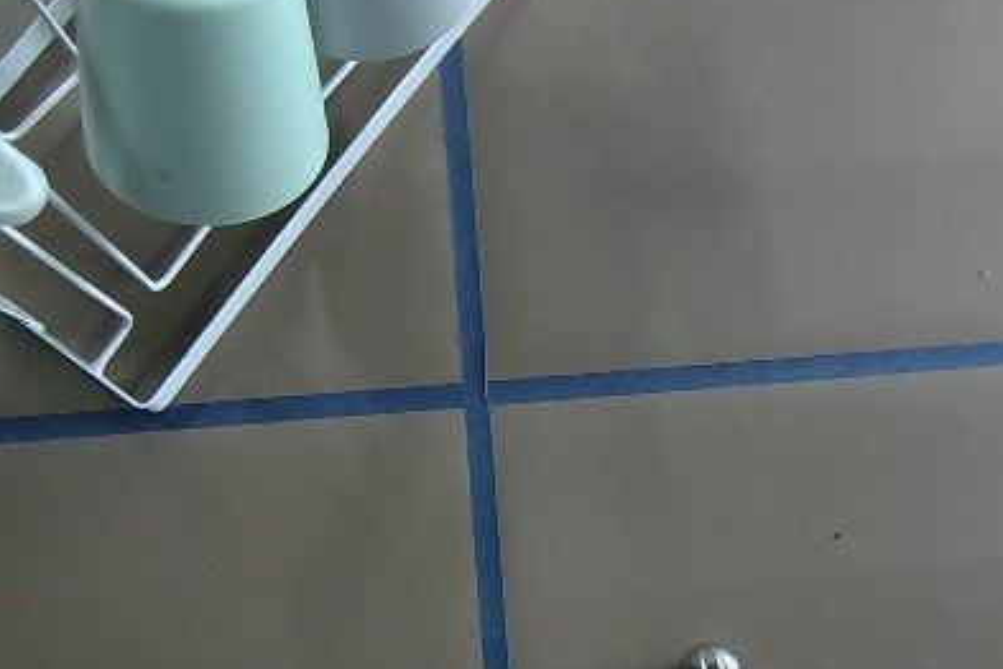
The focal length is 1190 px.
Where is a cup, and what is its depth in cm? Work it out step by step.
Pixel: (205, 116)
Opposite edges: (79, 61), (306, 25)
Apparent size = √((306 - 79)² + (61 - 25)²) = 230 px
True size ≈ 6.4 cm
Depth = focal length × true size / apparent size = 1190 × 6.4 / 230 = 33.1 cm
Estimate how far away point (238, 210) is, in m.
0.367
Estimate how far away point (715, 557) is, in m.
0.458
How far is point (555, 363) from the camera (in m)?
0.463
